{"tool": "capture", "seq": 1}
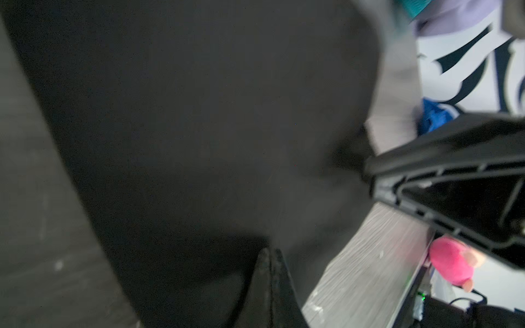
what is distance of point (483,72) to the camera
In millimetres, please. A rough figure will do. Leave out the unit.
460
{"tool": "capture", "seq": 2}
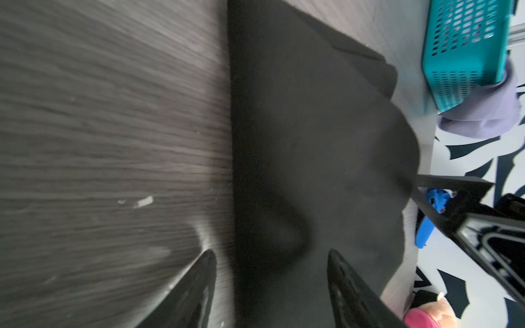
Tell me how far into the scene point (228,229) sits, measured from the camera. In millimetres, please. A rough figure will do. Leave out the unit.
109
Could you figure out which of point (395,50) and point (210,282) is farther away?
point (395,50)
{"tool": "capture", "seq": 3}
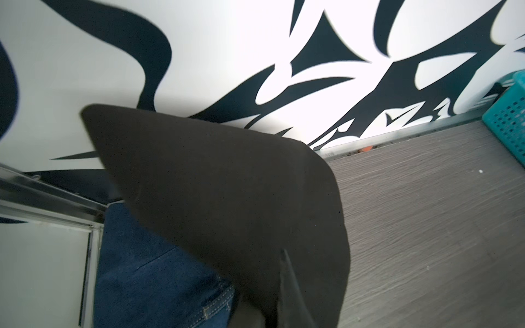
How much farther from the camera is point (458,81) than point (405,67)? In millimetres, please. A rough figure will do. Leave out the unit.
88
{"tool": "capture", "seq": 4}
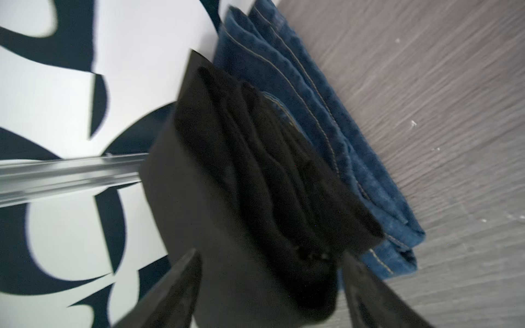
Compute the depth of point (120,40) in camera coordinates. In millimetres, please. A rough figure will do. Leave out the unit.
173
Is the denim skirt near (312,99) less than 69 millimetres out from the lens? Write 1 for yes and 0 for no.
0
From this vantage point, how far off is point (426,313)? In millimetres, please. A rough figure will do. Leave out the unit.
132
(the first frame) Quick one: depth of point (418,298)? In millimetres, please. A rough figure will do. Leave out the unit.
331
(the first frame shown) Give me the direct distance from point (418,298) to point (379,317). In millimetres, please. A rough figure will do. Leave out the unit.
143
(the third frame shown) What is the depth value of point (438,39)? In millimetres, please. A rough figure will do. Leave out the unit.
240
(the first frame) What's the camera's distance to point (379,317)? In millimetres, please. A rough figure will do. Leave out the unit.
255
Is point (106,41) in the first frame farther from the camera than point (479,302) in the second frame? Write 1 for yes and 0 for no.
0
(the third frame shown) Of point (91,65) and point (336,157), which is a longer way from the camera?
point (336,157)
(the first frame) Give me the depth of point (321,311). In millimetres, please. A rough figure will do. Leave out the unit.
173
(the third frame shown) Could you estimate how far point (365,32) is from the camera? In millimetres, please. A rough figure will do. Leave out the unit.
195
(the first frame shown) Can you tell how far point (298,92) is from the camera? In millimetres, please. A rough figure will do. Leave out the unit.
110
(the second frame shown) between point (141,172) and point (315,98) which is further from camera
point (315,98)
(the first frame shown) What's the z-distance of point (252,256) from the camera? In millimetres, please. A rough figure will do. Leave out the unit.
114
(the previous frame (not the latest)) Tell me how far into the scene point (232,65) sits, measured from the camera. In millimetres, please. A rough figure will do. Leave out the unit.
178
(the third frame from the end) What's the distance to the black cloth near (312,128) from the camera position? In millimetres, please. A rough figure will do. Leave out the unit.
104
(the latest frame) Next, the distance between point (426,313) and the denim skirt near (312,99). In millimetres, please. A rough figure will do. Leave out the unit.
168
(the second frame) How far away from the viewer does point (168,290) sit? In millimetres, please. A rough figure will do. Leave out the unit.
90
